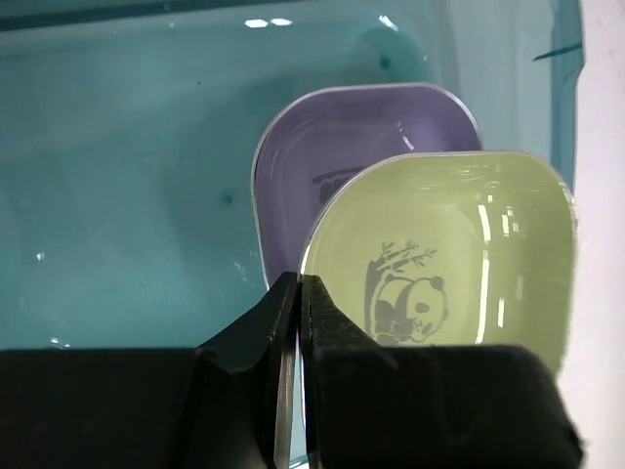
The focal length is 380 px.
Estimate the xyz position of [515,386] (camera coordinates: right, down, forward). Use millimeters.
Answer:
(16, 12, 31)

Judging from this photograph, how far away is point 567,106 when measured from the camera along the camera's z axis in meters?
0.300

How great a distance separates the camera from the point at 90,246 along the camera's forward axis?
0.703 ft

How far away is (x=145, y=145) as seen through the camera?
21.1cm

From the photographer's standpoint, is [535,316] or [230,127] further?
[230,127]

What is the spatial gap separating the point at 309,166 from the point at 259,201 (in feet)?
0.126

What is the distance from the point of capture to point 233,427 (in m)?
0.054

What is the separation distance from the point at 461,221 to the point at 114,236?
188 mm

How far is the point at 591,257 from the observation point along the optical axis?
349 mm

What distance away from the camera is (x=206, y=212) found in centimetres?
23.0

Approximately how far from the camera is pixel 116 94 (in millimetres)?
201

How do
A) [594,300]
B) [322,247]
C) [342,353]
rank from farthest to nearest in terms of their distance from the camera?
[594,300] → [322,247] → [342,353]

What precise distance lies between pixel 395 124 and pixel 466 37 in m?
0.083

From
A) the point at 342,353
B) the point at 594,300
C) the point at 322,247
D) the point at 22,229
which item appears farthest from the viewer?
the point at 594,300

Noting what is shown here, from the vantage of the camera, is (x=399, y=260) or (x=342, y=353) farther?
(x=399, y=260)

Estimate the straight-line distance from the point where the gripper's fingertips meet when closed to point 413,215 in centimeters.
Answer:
6.5

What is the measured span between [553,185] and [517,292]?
0.177 feet

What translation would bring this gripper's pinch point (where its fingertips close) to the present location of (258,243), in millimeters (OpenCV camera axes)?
(-30, -14, 93)

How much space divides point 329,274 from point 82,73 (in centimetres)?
16.3

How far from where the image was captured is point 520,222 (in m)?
0.180

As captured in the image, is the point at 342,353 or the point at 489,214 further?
the point at 489,214

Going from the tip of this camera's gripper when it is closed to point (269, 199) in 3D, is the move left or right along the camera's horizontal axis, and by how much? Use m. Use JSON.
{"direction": "left", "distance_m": 0.023}

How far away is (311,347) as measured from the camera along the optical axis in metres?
0.078

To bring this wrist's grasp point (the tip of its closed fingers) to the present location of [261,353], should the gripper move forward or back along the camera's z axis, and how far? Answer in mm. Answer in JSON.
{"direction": "back", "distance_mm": 76}

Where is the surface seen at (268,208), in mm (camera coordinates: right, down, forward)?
(-29, -19, 238)

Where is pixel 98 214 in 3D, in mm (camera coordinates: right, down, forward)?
(-121, -14, 212)

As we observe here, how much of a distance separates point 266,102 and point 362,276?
120 millimetres
